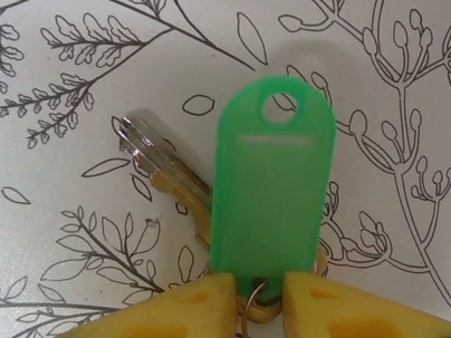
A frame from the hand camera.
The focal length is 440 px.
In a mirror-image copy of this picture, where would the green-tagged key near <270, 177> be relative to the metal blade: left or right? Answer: left
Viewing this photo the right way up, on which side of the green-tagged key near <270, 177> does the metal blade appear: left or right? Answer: left
